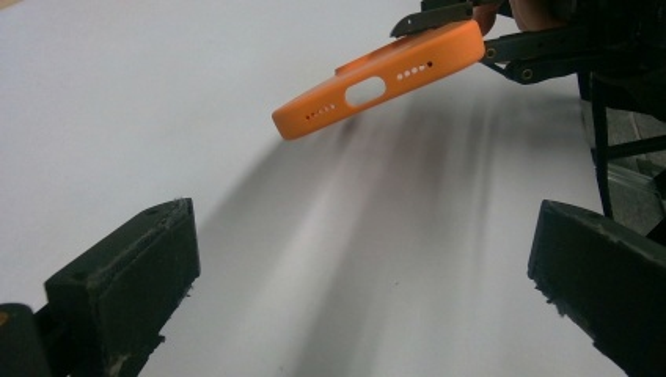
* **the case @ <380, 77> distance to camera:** 10 cm.
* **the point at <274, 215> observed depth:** 20 cm.
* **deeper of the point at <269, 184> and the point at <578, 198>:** The point at <578, 198>.
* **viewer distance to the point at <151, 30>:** 29 cm.
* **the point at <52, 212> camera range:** 18 cm.
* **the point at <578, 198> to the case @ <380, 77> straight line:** 23 cm.
